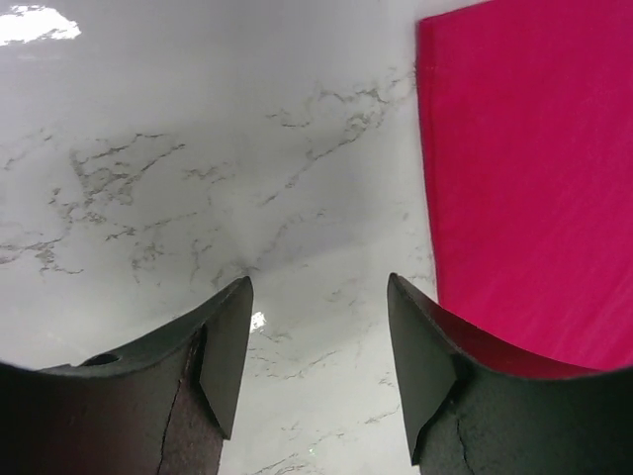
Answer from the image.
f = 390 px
Query: Work out how far the point at 375,306 is from the camera's viewpoint. I need it in millimetres. Roughly is fine.
Result: 186 millimetres
Query: Work out how far the point at 291,454 is from the camera's viewpoint. I need it in millimetres. Roughly is fine.
Result: 211 millimetres
Query: Work out how far the point at 164,270 is from the camera's viewpoint. I need it in millimetres. Roughly is fine.
Result: 137 millimetres
Query: Work out how far the point at 31,421 is from the camera's viewpoint. I need it in millimetres. Roughly is fine.
Result: 43 millimetres
Query: Work out how far the point at 168,381 is from the camera's viewpoint. I need it in millimetres. Roughly is fine.
Result: 71 millimetres
Query: Work out how far the point at 253,332 is from the camera's viewpoint. I need it in millimetres. Roughly is fine.
Result: 165 millimetres
Query: Along the viewing direction, how far away is the point at 481,135, in millimetres? Roughly is fine.
Result: 164 millimetres
